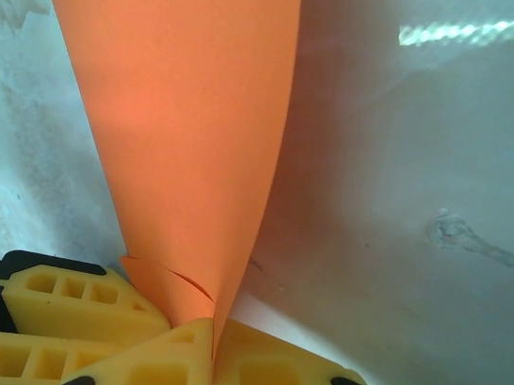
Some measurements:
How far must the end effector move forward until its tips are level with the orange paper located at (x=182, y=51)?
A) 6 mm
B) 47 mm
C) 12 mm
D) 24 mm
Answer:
D
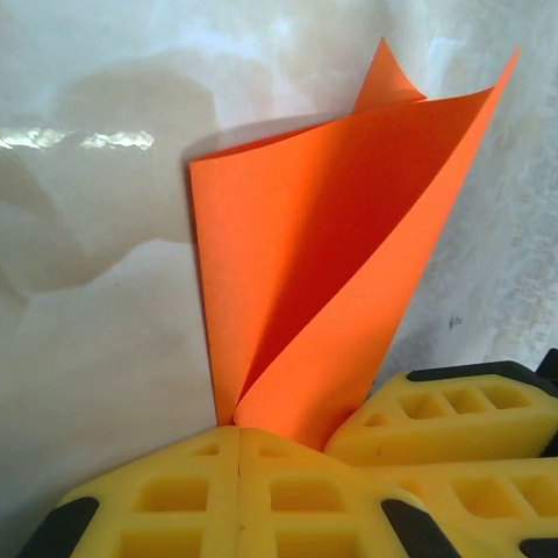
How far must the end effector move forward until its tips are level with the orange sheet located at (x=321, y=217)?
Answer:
15 mm.
